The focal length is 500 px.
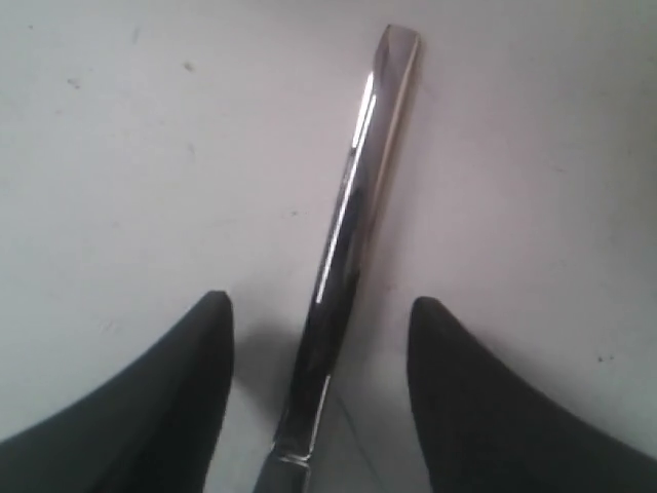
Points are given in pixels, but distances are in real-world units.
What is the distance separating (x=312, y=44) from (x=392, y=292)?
0.072 metres

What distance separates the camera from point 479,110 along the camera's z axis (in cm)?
14.3

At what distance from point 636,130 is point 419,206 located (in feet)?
0.217

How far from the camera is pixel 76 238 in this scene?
0.446ft

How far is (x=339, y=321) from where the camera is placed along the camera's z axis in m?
0.133

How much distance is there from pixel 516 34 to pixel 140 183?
113 millimetres

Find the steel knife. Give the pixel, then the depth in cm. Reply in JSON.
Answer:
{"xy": [354, 184], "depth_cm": 13.6}

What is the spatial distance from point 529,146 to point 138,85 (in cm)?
10.9

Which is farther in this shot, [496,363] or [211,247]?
[211,247]

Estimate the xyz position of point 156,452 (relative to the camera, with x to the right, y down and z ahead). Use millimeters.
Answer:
(-28, 38, 84)

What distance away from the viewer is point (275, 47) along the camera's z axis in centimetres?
14.0

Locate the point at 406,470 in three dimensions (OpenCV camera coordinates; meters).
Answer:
(0.021, 0.066, 0.136)

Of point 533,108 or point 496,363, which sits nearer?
point 496,363

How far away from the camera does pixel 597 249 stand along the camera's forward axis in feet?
0.467

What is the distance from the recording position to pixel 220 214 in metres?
0.138

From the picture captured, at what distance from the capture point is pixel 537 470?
7.0 centimetres

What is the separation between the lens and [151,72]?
5.45 inches
